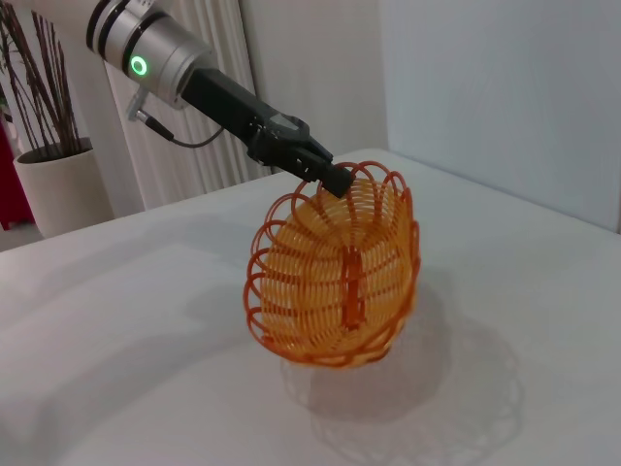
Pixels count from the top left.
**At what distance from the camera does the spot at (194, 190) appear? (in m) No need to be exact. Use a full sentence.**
The spot at (194, 190) has a depth from the camera of 2.08 m.

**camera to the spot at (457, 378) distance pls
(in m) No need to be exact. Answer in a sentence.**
The camera's distance to the spot at (457, 378) comes out to 0.40 m.

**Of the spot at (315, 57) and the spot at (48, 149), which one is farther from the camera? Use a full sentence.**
Seen from the camera, of the spot at (48, 149) and the spot at (315, 57) the further one is the spot at (48, 149).

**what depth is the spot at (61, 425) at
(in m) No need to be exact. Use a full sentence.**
From where the picture was taken, the spot at (61, 425) is about 0.41 m away.

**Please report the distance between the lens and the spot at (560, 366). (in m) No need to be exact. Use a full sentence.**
The picture puts the spot at (560, 366) at a depth of 0.39 m.

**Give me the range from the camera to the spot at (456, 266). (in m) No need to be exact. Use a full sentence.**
The range from the camera to the spot at (456, 266) is 0.53 m.

